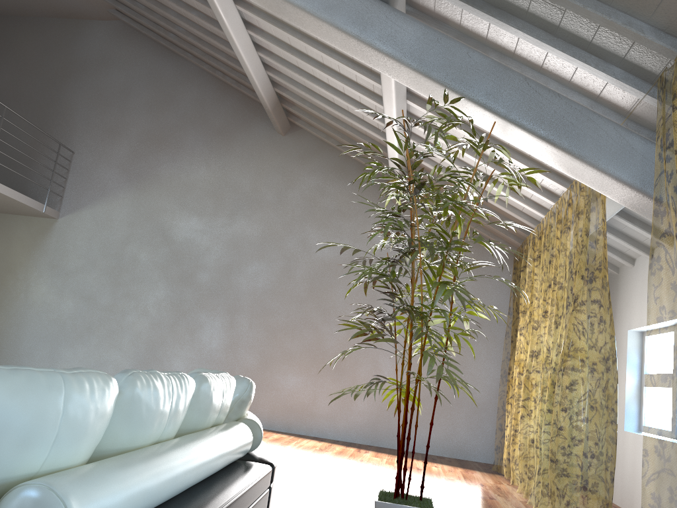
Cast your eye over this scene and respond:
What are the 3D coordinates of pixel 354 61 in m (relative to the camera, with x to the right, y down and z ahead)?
(0.15, -1.80, 5.50)

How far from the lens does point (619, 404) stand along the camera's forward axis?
5.66 metres

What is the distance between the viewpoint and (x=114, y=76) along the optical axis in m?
9.07

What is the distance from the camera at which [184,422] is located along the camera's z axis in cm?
169

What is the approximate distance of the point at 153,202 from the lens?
8551mm

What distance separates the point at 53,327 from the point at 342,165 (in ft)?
15.4

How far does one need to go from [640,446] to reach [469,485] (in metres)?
1.51

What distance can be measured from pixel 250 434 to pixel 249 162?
6.84 metres

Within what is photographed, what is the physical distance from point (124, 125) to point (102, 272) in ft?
7.41

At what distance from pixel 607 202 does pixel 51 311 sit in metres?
7.40

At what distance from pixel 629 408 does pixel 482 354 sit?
88.4 inches

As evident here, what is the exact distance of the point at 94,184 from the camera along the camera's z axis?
28.6 ft

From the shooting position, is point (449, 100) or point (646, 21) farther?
point (449, 100)

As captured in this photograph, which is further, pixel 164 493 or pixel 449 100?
pixel 449 100

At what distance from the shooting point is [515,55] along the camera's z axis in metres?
3.91

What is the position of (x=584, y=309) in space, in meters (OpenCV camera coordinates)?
(7.35, 1.65, 17.49)

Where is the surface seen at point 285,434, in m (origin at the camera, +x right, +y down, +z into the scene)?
(-0.67, 2.27, 7.36)

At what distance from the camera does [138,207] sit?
8.56 meters

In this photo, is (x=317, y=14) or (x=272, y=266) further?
(x=272, y=266)

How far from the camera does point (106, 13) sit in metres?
9.12

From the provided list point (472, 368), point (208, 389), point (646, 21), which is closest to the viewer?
point (208, 389)

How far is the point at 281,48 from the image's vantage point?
20.1 ft

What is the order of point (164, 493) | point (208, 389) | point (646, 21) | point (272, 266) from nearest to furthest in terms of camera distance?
point (164, 493) → point (208, 389) → point (646, 21) → point (272, 266)
